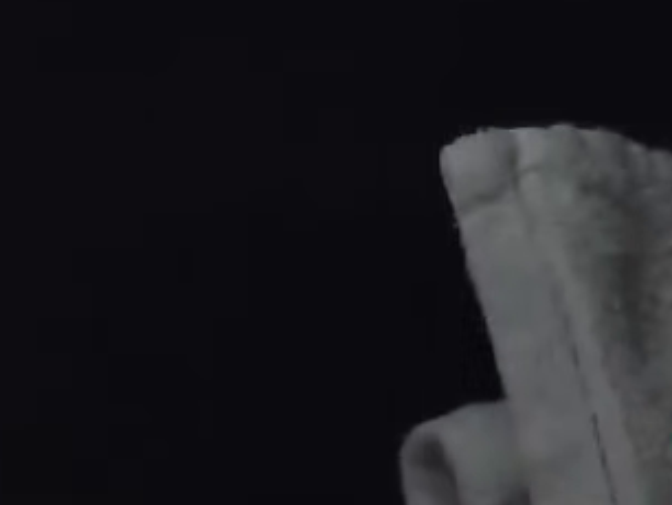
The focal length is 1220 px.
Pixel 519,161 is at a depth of 190 mm.
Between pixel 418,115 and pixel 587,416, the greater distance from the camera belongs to pixel 418,115.
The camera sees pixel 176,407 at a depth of 193 mm.
